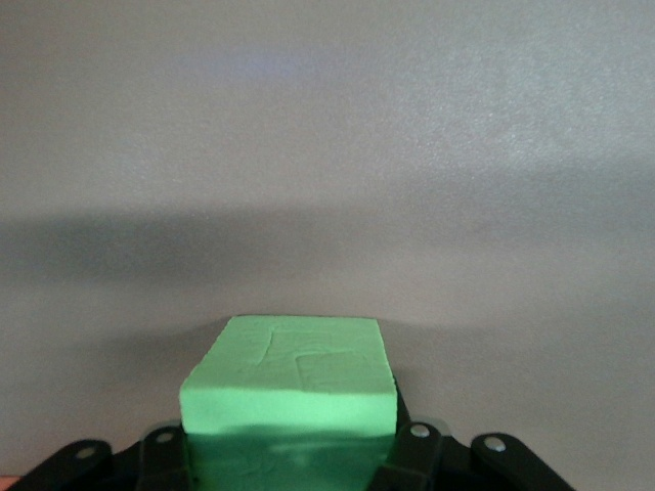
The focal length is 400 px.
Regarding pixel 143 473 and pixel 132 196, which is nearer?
pixel 143 473

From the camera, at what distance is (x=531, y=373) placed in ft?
0.546

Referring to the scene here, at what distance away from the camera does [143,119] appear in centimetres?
15.3

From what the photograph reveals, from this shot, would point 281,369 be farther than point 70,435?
No

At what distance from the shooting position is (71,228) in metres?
0.162

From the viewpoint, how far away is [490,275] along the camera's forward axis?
0.160 m

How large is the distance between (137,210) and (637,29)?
7.87 inches

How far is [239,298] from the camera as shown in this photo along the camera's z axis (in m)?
0.164

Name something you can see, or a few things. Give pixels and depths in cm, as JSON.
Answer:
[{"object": "green block", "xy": [289, 402], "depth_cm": 10.4}]

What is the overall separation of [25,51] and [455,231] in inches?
7.08

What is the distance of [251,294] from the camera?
164 millimetres

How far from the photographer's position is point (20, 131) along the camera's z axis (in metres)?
0.155

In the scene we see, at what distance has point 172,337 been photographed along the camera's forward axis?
0.169 m

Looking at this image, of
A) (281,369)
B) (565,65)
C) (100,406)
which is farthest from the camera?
(100,406)

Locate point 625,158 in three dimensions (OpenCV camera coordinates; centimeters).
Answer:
(11.3, -3.4, 15.0)

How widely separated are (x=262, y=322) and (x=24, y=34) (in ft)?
0.465

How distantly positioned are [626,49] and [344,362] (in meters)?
0.151

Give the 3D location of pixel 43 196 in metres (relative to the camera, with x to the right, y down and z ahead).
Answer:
(-0.117, -0.020, 0.160)
